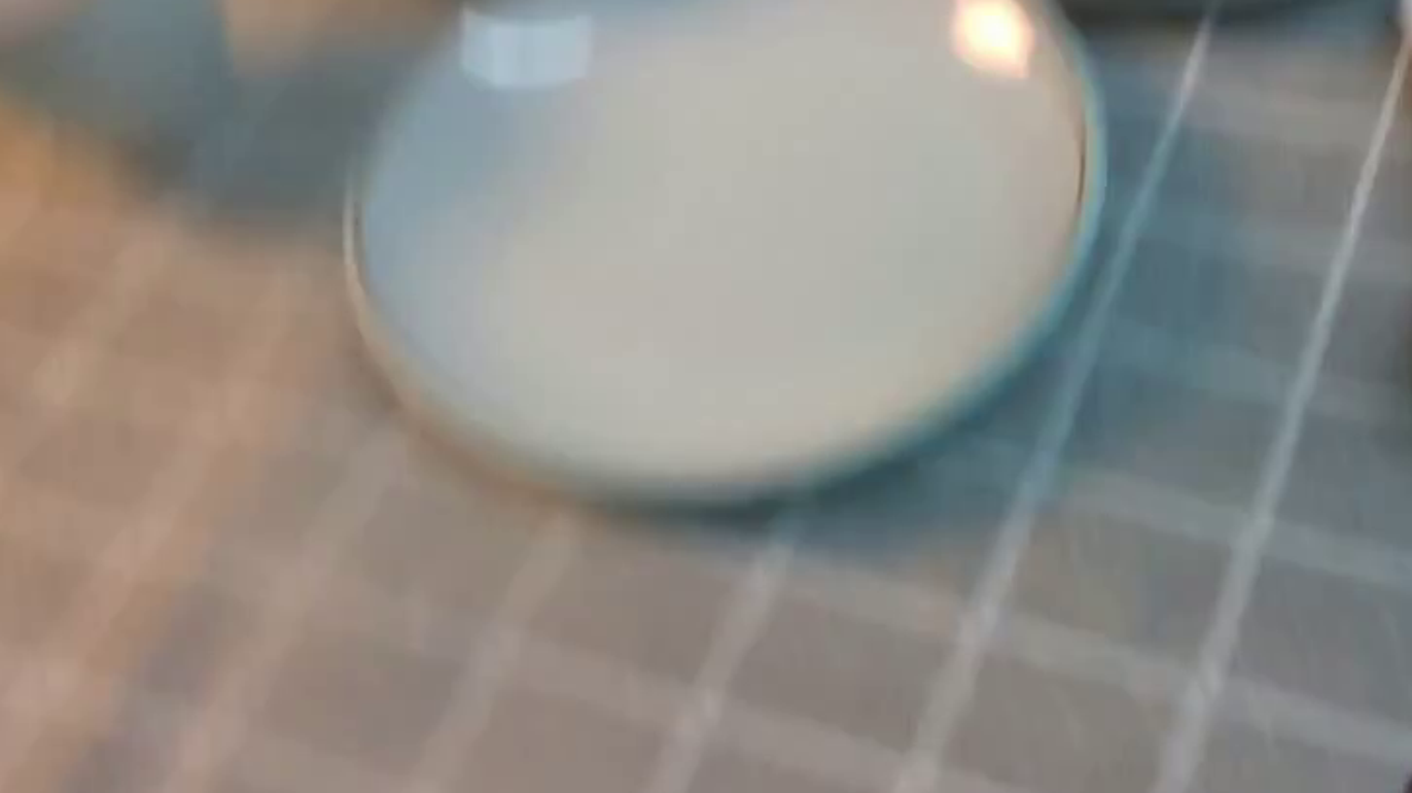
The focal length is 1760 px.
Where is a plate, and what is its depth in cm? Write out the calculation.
Position in the image: (722, 226)
Endpoints: (352, 261), (1101, 154)
Span in pixels = sqrt((1101 - 352)^2 + (261 - 154)^2) = 757 px
Real span ≈ 18.0 cm
Depth = focal length * real span / span in pixels = 1760 * 18.0 / 757 = 41.8 cm
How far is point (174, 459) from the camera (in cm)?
41.9
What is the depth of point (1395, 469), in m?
0.378
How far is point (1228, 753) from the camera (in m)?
0.351
